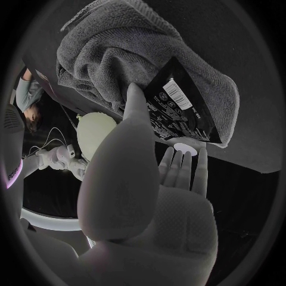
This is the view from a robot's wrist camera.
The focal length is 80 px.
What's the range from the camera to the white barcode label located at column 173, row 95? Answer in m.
Its depth is about 0.075 metres.
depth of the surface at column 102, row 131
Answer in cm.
Roughly 24.3 centimetres.
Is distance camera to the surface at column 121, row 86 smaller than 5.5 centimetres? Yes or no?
no
